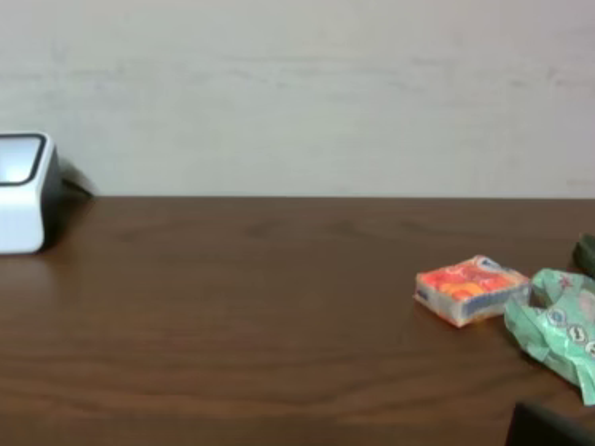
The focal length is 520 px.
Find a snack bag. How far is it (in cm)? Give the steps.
Location: (463, 290)
Opposite edges: (424, 305), (520, 275)
Size in pixels = sqrt((520 - 424)**2 + (305 - 275)**2) = 101 px
True size ~ 7.8 cm
Distance = focal length * true size / size in pixels = 520 * 7.8 / 101 = 40.2 cm
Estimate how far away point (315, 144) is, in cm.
57.1
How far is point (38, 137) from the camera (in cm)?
51.8
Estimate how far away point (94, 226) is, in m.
0.557
